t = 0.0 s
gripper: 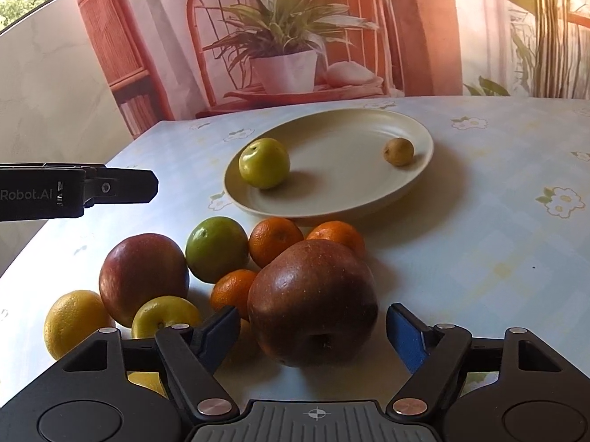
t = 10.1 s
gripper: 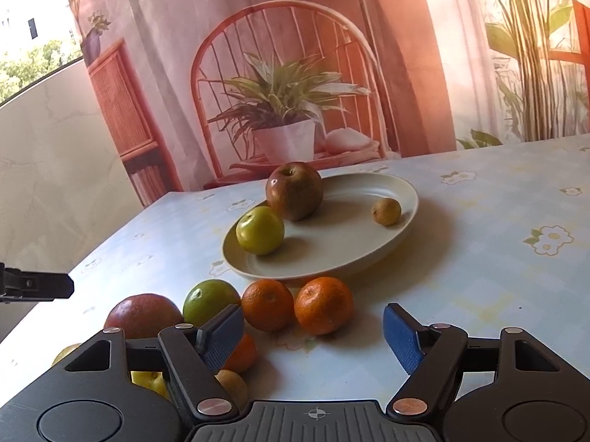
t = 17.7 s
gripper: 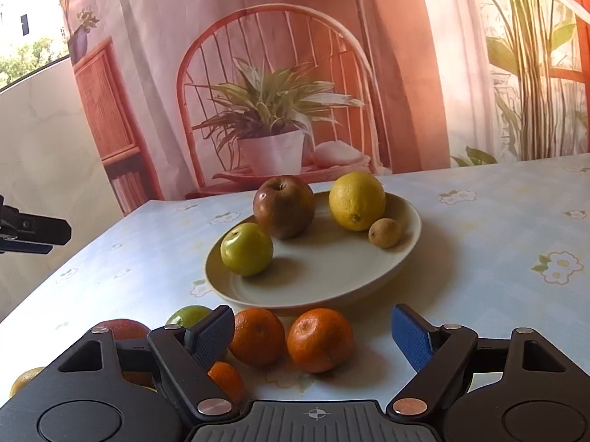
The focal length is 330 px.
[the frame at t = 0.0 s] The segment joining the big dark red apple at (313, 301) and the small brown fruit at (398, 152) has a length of 19.7 cm.
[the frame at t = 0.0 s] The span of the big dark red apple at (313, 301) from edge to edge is 5.4 cm.
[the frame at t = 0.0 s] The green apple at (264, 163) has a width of 4.7 cm.
